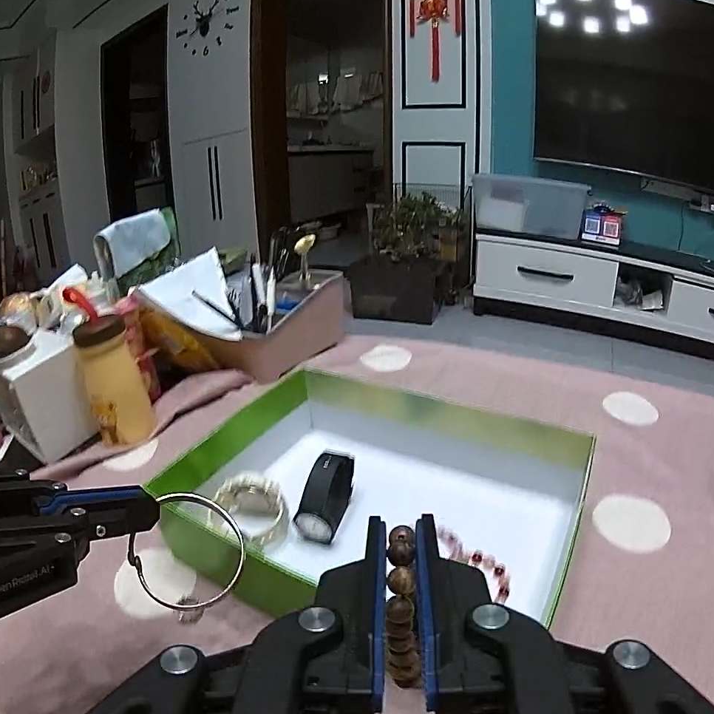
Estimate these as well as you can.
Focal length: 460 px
what length is the black watch at (x=329, y=482)
7.1 centimeters
Which of the black watch at (x=329, y=482) and the box at (x=497, y=479) is at the front, depth-wise?
the black watch
How far is the black watch at (x=329, y=482) away from the box at (x=497, y=479)?
15.1 centimeters
